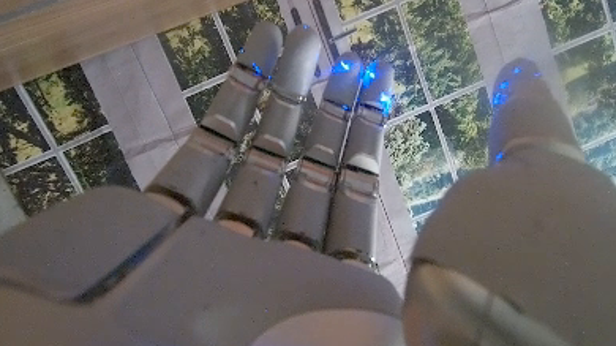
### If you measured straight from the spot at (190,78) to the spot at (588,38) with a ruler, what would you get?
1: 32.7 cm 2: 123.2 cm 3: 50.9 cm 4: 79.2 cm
4

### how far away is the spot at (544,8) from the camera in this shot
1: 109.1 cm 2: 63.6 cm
2

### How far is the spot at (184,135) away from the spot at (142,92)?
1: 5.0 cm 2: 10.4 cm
2

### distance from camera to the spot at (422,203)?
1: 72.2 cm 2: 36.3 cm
1

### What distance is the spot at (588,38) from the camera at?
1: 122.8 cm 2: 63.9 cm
2

